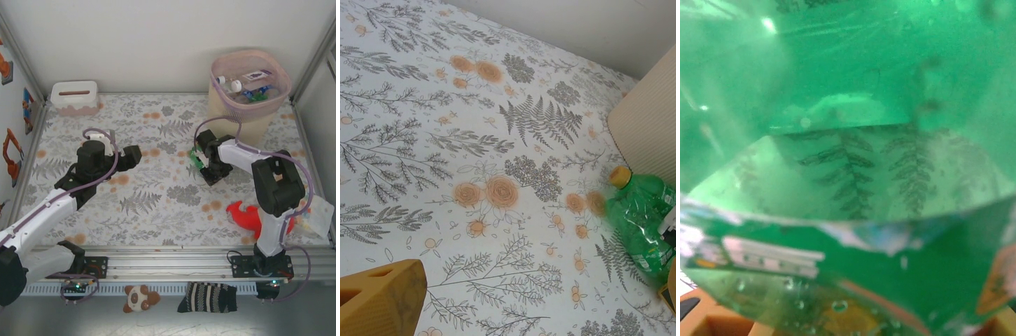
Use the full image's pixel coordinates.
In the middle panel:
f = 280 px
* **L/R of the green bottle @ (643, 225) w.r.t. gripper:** Right.
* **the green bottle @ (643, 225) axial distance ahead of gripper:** 0.218 metres.
